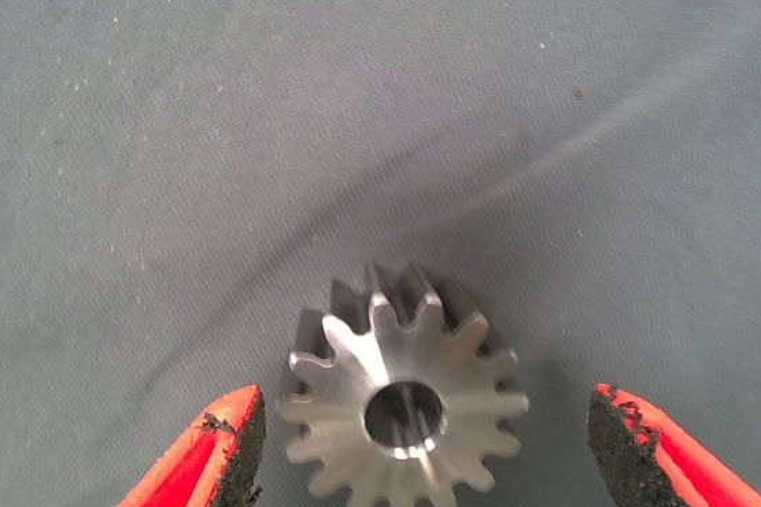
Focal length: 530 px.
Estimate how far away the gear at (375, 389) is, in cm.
10.4
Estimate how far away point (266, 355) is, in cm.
12.7
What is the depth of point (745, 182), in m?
0.12
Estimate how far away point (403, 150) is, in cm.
11.7
